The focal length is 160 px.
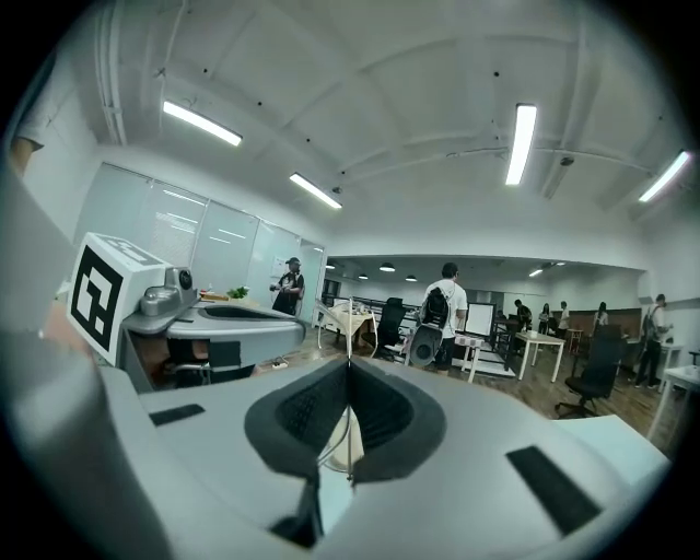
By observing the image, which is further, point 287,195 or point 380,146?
point 287,195

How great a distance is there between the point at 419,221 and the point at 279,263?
326.1 centimetres

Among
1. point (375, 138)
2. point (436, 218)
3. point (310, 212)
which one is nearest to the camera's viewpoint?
point (375, 138)

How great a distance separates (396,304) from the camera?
9.276 ft

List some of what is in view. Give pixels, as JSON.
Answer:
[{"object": "glasses", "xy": [348, 442]}]

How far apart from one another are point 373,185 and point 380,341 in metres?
3.382

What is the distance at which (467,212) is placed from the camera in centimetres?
274.2

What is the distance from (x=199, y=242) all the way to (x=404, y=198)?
168.62 inches

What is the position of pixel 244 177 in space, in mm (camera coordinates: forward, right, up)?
(2712, -2112, 2024)

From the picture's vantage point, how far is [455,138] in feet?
6.052

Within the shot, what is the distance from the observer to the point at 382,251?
3773 mm

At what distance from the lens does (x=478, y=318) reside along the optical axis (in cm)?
178.6

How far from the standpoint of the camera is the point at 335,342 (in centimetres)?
346.0

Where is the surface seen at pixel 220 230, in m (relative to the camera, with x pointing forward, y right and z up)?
(2.528, -2.362, 0.875)

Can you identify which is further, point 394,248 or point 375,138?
point 394,248

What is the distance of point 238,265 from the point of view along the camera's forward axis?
2889 mm

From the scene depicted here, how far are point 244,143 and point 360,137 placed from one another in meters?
2.176

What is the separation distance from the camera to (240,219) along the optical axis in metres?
2.794
